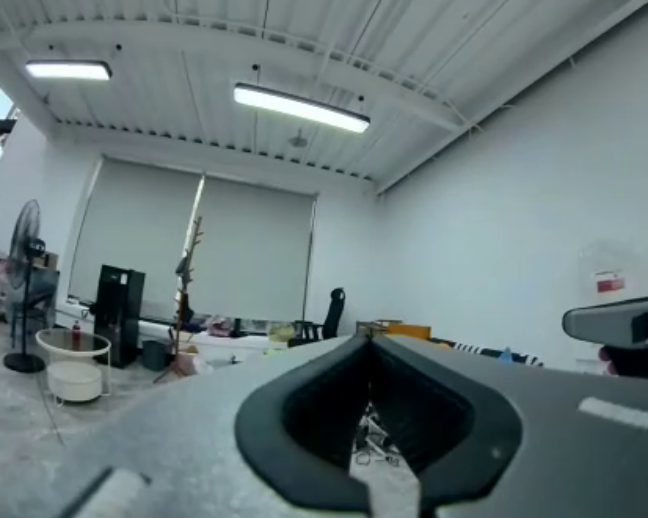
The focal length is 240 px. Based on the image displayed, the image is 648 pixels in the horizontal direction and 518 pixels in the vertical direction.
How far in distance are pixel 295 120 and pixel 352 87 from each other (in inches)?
39.16

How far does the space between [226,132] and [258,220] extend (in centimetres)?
129.4

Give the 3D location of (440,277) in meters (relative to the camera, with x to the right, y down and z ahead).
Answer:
(1.168, 0.208, 2.230)

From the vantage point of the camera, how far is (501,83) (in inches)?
49.30

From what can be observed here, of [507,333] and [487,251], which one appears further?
[487,251]

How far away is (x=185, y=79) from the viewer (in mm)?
1898

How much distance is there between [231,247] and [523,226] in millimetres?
3393

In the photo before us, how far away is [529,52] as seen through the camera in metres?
0.933

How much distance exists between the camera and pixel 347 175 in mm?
3641

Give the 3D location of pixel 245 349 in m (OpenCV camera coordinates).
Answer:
(-0.984, 1.123, 2.916)

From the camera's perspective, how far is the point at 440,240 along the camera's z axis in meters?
2.254

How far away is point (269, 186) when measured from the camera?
11.420 feet

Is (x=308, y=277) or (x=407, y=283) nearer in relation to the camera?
(x=407, y=283)

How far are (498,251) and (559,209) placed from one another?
58.1 centimetres

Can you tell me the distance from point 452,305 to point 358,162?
2282 millimetres

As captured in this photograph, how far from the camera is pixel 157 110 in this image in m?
2.391

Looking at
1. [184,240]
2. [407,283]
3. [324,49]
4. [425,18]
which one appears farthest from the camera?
[184,240]

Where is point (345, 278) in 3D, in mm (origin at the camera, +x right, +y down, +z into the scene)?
(318, 294, 3507)

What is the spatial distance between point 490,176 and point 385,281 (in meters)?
2.094

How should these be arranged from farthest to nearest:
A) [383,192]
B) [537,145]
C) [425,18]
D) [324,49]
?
[383,192]
[324,49]
[537,145]
[425,18]

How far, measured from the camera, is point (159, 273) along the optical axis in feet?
10.059

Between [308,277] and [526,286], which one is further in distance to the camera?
[308,277]

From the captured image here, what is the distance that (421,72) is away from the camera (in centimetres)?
147.1
